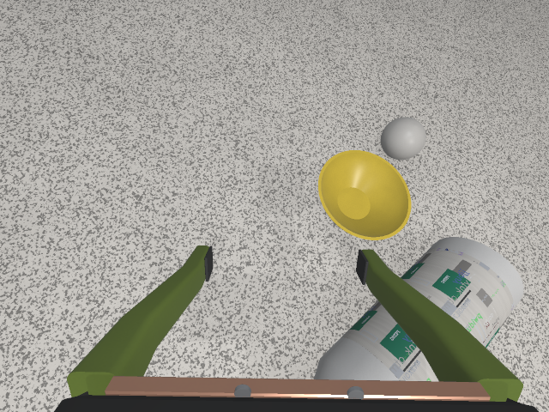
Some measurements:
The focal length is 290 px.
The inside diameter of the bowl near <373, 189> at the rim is 8 cm.
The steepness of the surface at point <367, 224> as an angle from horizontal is 39 degrees.
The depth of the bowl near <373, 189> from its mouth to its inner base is 2 cm.
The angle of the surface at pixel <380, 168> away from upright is 39 degrees.
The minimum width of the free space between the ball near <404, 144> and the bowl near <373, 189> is 2 cm.
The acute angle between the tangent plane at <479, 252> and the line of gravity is 59 degrees.
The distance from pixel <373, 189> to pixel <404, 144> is 5 cm.
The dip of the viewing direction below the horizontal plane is 65 degrees.
